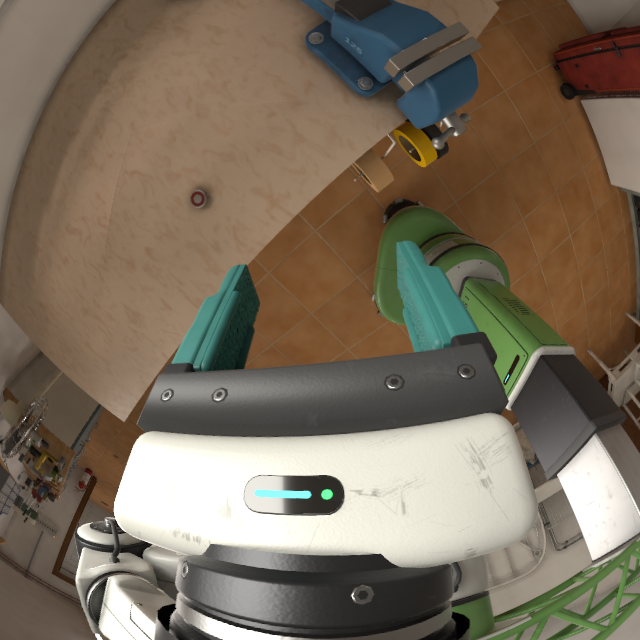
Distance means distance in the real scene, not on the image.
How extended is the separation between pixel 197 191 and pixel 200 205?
0.026 meters

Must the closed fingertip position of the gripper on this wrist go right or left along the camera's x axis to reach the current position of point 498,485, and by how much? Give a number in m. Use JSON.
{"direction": "right", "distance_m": 0.030}

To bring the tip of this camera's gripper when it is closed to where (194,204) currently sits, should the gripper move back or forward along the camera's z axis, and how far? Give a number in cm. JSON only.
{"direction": "forward", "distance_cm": 26.8}

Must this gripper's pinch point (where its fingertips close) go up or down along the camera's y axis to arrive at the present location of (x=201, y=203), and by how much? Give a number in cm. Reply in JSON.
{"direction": "up", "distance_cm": 17.4}

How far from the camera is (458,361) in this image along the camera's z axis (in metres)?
0.061

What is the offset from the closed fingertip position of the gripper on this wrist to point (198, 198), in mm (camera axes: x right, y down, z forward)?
(-210, -182, 264)

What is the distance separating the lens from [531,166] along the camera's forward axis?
3.372 ft

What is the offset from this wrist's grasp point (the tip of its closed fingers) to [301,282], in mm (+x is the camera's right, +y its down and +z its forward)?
(-97, -167, 1268)

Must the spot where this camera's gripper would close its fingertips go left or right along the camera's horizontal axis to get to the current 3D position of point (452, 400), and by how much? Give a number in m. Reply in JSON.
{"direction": "right", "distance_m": 0.027}

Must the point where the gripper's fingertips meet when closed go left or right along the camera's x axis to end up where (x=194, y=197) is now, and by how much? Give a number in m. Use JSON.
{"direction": "left", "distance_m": 0.217}

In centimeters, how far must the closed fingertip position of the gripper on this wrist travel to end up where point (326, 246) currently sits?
121.6

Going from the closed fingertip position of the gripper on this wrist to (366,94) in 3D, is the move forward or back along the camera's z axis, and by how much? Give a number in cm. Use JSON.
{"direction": "forward", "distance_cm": 16.9}

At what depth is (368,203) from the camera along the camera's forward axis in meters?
1.208

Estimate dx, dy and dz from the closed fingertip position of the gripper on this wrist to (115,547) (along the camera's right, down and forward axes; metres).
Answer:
(-0.200, 0.245, 0.000)

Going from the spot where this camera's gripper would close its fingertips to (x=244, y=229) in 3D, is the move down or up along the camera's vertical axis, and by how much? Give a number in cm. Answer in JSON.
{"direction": "up", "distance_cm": 13.2}

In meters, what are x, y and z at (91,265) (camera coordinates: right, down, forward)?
(-0.524, -0.125, 0.481)

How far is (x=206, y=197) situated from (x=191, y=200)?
2.8 cm

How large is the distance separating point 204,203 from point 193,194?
27mm

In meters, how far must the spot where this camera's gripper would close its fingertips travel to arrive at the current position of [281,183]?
0.336

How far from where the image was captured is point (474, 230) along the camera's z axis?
4.080 ft
